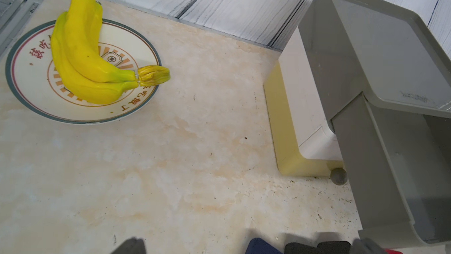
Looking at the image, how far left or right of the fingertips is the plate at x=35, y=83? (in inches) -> Estimate: 11.3 in left.
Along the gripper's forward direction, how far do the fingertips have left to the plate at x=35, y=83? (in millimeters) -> It's 236 mm.
